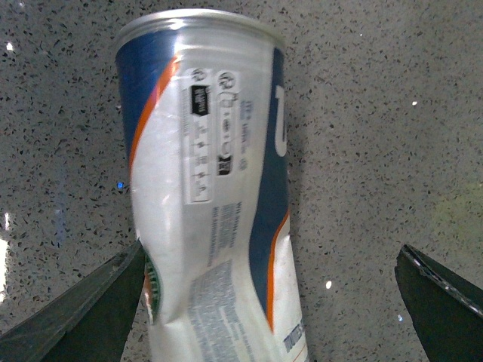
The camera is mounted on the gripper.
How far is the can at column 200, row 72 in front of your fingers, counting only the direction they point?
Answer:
Still 24 mm.
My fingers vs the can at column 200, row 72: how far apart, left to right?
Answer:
21 mm to the left, roughly.
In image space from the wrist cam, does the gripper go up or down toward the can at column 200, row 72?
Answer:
Up, in its own frame.
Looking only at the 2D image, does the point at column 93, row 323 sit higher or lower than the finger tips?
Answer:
The point at column 93, row 323 is lower in the 2D image.
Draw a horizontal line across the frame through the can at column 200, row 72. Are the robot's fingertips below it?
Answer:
Yes.
